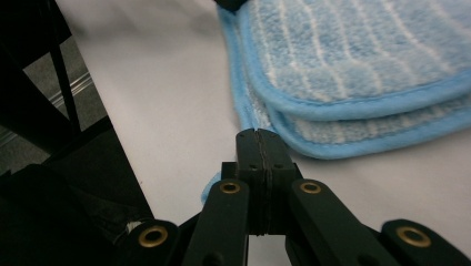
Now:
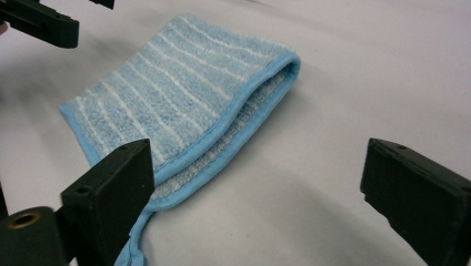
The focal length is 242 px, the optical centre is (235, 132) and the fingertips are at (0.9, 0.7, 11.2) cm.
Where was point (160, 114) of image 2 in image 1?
[350, 42]
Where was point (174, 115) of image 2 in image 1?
[370, 50]
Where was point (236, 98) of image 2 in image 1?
out of view
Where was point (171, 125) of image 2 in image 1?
[362, 60]
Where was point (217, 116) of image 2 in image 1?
[450, 72]
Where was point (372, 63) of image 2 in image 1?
out of view
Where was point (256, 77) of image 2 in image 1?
out of view
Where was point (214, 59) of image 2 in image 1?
out of view
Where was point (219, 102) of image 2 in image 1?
[464, 53]
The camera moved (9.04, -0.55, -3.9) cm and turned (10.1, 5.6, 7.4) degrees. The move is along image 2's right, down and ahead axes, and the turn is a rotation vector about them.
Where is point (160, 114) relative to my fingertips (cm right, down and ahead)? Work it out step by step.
Match in image 1: (350, 42)
Lens distortion: small
With the camera's turn undone = (350, 42) rotated by (-10.1, -5.6, -7.4) degrees = (309, 79)
Parallax in x = 309 - 160 = 149 px
Pixels from centre = 309 - 235 = 74 px
Depth = (focal length * move right - pixels from centre * move ahead) / parallax = (242 * 9.04 - 74 * (-3.9)) / 149 = (2187.68 - (-288.6)) / 149 = 2476.28 / 149 = 16.6 cm
Right of the camera = (x - centre x) * depth / focal length = (160 - 235) * 16.6 / 242 = -5.1 cm
Down from the camera = (y - centre y) * depth / focal length = (114 - 132) * 16.6 / 242 = -1.2 cm
Offset = (right, down, depth) - fingertips = (-5.1, -1.2, 16.6) - (0.9, 0.7, 11.2) = (-6.0, -1.9, 5.4) cm
Would the fingertips close on that exact spot? no
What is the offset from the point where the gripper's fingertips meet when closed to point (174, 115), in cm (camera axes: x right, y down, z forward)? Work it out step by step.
Match in image 1: (370, 50)
Lens distortion: small
With the camera's turn undone = (370, 50) rotated by (-10.1, -5.6, -7.4) degrees = (327, 84)
Parallax in x = 327 - 174 = 153 px
Pixels from centre = 327 - 235 = 92 px
Depth = (focal length * move right - pixels from centre * move ahead) / parallax = (242 * 9.04 - 92 * (-3.9)) / 153 = (2187.68 - (-358.8)) / 153 = 2546.48 / 153 = 16.6 cm
Right of the camera = (x - centre x) * depth / focal length = (174 - 235) * 16.6 / 242 = -4.2 cm
Down from the camera = (y - centre y) * depth / focal length = (115 - 132) * 16.6 / 242 = -1.2 cm
Offset = (right, down, depth) - fingertips = (-4.2, -1.2, 16.6) - (0.9, 0.7, 11.2) = (-5.1, -1.9, 5.4) cm
Would the fingertips close on that exact spot? no
